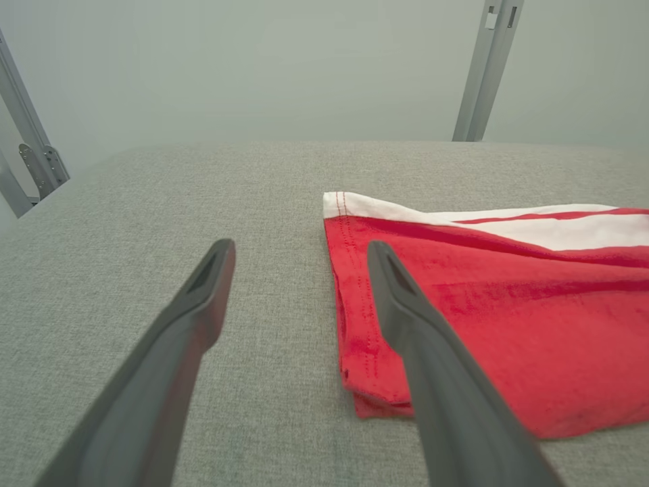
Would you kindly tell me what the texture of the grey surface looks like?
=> A fine, speckled woven texture
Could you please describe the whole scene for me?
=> A folded red and white piece of fabric lies on a grey, textured surface, with the two dark fingers of a gripper reaching in from the bottom of the view. Behind the surface is a plain pale backdrop with grey metal posts.
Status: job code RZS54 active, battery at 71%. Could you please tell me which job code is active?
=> The active job code is RZS54.
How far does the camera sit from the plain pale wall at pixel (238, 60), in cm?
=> Approximately 62.9 centimetres.
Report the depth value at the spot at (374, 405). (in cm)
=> Approximately 16.9 centimetres.
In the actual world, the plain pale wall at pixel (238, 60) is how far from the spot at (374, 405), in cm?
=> Approximately 67.1 centimetres.
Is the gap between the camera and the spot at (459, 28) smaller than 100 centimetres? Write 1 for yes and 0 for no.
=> 1
